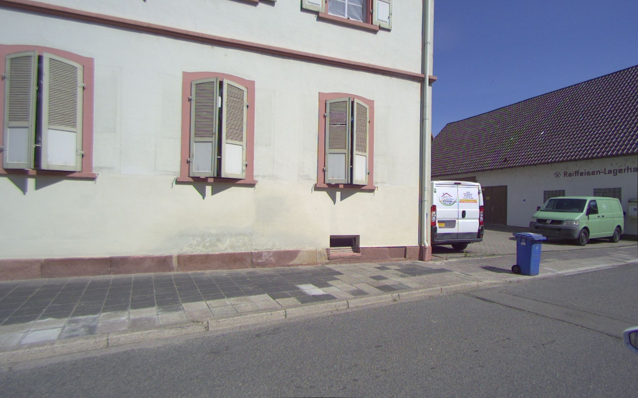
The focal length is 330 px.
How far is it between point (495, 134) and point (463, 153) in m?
2.67

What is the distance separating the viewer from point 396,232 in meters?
8.14

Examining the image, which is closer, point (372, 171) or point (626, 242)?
point (372, 171)

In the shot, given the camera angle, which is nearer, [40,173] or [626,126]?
[40,173]

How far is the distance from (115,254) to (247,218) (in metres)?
2.46

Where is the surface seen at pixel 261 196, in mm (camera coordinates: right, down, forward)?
(-1277, -96, 6958)

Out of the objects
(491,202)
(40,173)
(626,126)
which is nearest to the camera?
(40,173)

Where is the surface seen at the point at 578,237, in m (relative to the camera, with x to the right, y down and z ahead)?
(10.54, 1.45, 13.42)

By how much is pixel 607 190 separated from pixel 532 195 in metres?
3.93

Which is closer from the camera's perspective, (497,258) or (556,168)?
(497,258)

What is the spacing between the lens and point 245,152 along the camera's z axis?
6.81m

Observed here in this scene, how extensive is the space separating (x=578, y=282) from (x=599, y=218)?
998 centimetres

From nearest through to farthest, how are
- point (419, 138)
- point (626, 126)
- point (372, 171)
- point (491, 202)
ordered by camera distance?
1. point (372, 171)
2. point (419, 138)
3. point (626, 126)
4. point (491, 202)

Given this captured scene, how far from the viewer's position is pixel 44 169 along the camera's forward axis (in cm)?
558

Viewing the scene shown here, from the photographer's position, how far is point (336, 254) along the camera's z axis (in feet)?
24.7

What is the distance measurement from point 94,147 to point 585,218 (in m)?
16.7

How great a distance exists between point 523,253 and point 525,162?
14.7 meters

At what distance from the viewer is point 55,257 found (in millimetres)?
5667

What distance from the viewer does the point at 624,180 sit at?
16.0 m

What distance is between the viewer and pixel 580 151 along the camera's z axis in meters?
17.2

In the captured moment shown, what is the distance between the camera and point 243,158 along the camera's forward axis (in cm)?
677

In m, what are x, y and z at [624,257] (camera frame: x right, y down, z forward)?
(9.32, 1.65, 10.05)

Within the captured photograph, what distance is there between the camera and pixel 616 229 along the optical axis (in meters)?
14.8
